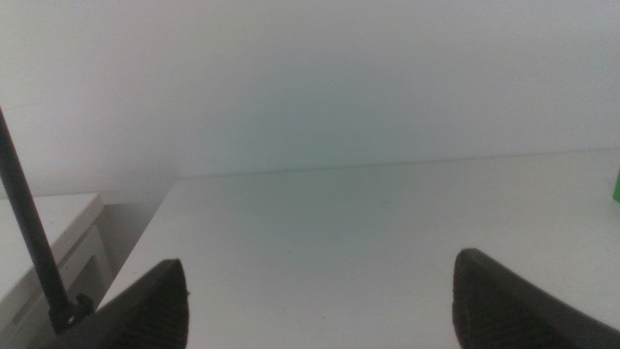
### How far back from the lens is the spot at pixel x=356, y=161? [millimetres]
Around 651 mm.

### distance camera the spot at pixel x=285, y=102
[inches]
24.0 in from the camera.

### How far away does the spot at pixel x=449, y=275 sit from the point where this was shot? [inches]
Depth: 16.2 in.

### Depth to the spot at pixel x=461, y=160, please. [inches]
The depth is 25.6 in.

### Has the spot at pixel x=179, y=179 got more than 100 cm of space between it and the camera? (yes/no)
No

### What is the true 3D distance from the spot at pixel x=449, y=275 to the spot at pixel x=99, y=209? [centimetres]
Looks like 50.1 cm.

